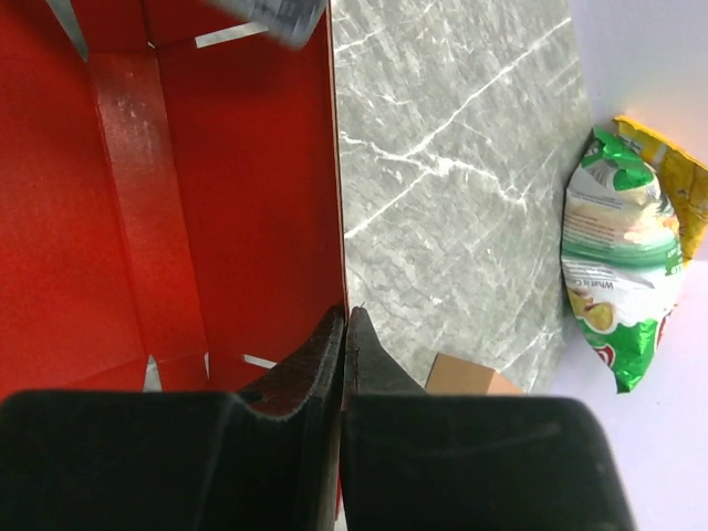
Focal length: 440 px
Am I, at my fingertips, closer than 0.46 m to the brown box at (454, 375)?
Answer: yes
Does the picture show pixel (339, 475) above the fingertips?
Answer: no
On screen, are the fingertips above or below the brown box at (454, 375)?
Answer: above
